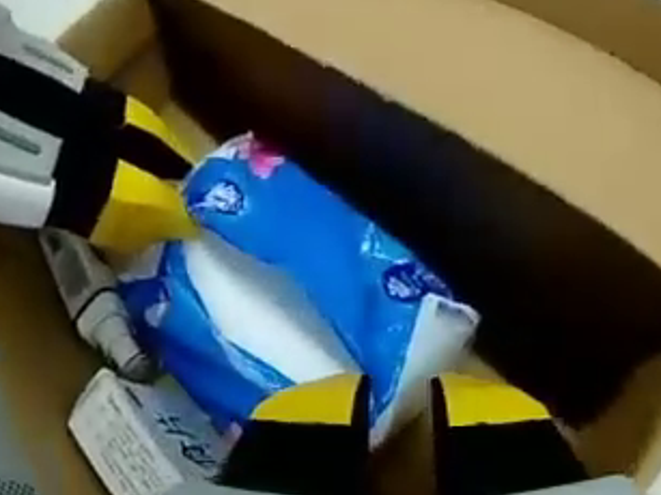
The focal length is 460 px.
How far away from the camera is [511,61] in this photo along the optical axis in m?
0.147

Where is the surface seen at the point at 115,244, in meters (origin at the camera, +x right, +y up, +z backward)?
(-0.082, -0.001, -0.159)

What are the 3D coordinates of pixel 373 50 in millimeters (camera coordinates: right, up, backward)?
(13, 63, -136)

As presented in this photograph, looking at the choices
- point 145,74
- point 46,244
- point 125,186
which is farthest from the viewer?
point 145,74

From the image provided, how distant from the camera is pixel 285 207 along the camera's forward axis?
16.4 centimetres

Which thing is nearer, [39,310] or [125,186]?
[125,186]

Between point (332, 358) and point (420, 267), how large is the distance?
39mm

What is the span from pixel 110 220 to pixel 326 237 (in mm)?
78

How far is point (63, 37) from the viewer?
19.4 centimetres

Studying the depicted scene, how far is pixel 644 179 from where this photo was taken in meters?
0.099

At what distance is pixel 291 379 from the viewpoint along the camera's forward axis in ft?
0.445

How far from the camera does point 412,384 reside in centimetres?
13.0

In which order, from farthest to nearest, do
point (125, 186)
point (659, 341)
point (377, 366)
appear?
point (125, 186) > point (377, 366) > point (659, 341)

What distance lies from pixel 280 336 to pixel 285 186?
0.193ft

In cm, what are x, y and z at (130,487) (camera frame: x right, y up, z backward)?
(-6.4, -7.6, -11.7)

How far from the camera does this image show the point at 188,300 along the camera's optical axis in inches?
6.11

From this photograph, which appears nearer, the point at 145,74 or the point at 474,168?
the point at 474,168

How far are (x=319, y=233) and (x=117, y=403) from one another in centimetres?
9.1

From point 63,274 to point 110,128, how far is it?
0.090 metres

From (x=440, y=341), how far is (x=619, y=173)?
72mm

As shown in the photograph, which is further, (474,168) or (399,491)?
(399,491)

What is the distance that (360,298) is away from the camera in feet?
0.455

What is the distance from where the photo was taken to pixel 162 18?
219 millimetres
